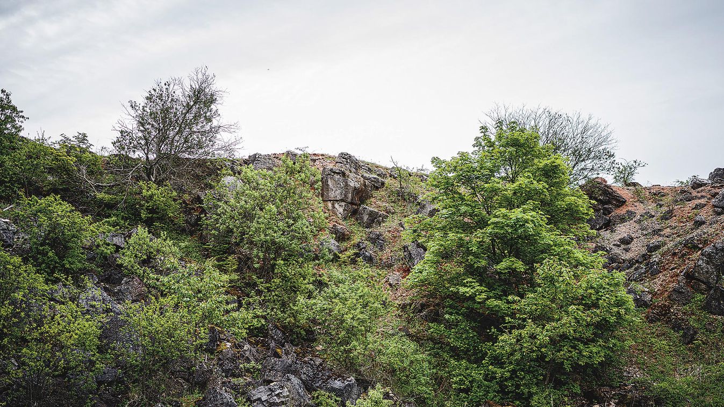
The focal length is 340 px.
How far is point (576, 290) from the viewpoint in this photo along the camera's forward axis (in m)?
9.96

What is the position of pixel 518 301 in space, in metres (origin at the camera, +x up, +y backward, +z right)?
(-3.27, -11.30, 5.22)

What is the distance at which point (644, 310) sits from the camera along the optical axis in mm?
14578

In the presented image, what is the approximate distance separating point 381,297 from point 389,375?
8.26 feet

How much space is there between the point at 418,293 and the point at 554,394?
6.50 m

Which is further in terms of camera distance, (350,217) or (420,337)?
(350,217)

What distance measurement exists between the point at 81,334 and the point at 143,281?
3.72 meters

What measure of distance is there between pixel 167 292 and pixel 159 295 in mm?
224

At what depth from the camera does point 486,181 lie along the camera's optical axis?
13.6 meters

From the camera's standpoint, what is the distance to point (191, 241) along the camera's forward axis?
52.5 ft

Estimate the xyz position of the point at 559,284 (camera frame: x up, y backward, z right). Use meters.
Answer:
(-2.42, -10.05, 5.85)

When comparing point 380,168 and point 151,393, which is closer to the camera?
point 151,393

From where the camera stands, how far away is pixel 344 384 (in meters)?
9.97

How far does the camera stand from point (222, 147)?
19.7 metres

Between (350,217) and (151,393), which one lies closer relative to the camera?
(151,393)

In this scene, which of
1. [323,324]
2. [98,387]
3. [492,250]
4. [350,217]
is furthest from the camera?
[350,217]

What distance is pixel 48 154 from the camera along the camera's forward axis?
1484 centimetres

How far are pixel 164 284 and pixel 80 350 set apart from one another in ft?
8.70

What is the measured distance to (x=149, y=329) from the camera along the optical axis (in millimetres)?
7988

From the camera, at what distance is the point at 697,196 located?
1950 centimetres

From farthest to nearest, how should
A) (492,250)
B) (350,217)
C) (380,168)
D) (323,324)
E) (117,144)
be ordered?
(380,168) → (350,217) → (117,144) → (492,250) → (323,324)

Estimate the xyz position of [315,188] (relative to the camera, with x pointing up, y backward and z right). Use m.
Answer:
(0.89, -20.50, -2.80)

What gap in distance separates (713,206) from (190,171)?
2806 cm
